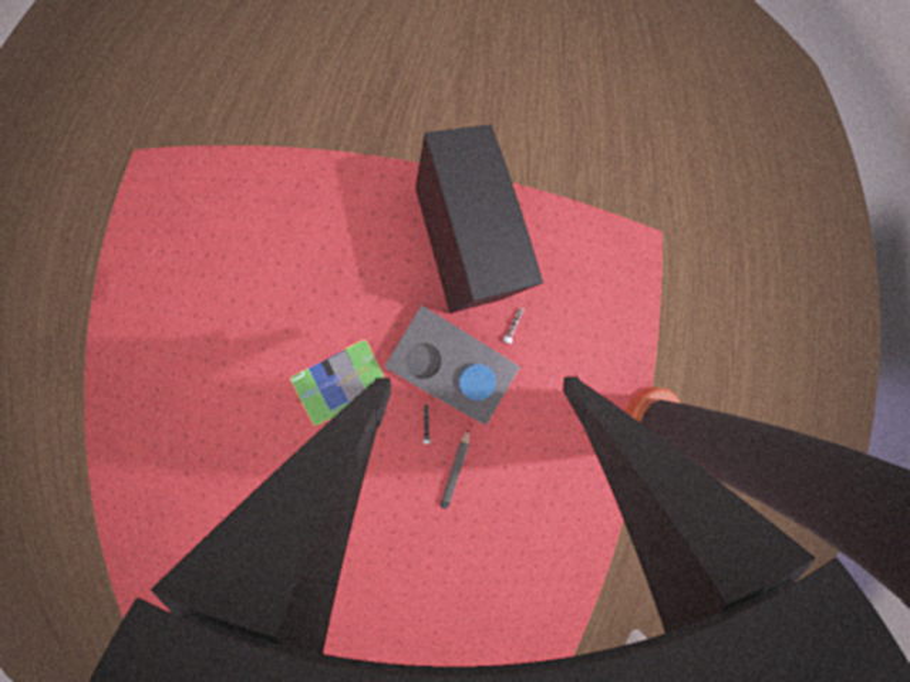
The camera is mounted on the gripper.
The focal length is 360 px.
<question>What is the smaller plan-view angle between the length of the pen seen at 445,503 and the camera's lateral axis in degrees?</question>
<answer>73</answer>
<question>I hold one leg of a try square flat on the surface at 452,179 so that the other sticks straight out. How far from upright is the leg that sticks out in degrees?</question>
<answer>0</answer>
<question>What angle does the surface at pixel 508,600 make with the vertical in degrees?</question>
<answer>90</answer>
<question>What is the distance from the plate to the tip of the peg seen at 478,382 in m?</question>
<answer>0.009</answer>
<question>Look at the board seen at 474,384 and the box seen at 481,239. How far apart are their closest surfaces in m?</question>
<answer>0.009</answer>
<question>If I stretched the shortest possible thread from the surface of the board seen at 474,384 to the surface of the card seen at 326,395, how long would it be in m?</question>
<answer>0.005</answer>
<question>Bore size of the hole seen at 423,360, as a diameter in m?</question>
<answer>0.034</answer>
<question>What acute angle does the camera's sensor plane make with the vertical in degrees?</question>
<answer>80</answer>
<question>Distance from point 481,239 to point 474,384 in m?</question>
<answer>0.138</answer>
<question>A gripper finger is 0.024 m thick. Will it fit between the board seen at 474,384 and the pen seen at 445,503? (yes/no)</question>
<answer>no</answer>
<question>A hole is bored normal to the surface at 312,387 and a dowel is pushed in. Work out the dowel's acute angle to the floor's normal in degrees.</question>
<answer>0</answer>
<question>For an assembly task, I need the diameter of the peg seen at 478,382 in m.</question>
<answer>0.034</answer>
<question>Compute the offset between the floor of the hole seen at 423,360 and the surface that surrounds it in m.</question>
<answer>0.013</answer>
